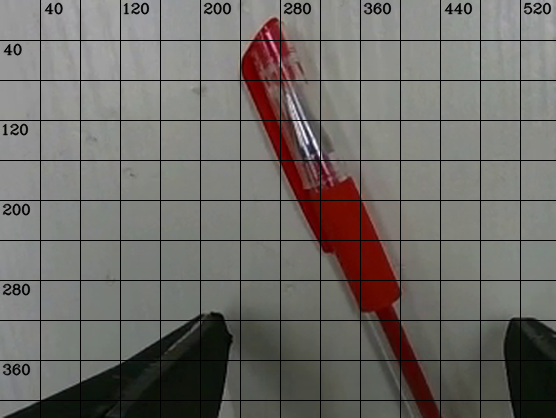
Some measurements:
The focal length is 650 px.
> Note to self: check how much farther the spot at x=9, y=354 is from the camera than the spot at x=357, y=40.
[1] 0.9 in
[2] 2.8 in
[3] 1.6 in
[1] 0.9 in
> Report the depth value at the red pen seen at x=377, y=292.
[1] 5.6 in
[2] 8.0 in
[1] 5.6 in
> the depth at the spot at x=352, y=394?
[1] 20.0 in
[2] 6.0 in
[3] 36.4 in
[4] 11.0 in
[2] 6.0 in
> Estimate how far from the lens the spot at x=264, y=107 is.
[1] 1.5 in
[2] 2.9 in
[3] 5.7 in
[3] 5.7 in
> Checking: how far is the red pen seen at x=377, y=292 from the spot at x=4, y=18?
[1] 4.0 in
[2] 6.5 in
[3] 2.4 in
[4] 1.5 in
[1] 4.0 in
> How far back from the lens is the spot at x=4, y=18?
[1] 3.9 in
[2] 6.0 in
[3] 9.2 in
[2] 6.0 in
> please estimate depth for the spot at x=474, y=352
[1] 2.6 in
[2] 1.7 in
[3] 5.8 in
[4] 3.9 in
[3] 5.8 in
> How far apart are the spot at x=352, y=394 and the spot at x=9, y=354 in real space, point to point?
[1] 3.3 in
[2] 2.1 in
[1] 3.3 in
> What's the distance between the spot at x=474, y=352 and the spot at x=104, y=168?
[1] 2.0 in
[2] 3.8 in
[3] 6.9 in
[2] 3.8 in
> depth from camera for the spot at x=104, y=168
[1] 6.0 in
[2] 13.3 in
[1] 6.0 in
